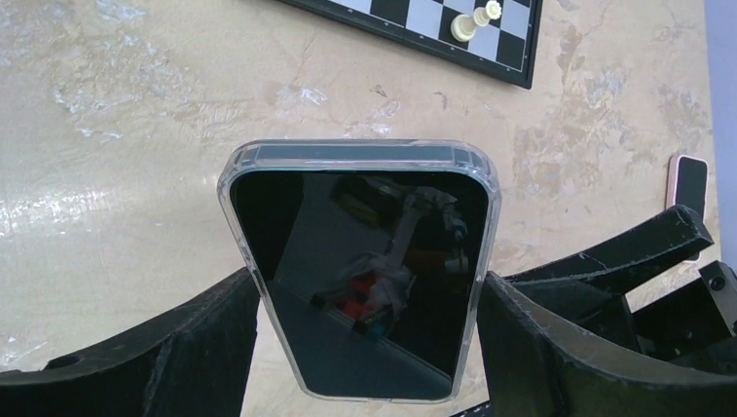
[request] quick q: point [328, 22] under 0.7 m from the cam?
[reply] Yes.
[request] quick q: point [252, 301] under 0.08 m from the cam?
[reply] No.
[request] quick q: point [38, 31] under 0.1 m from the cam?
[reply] No.
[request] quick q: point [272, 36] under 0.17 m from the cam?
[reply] No.
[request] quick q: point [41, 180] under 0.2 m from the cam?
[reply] No.
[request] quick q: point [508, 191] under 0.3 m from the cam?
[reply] No.
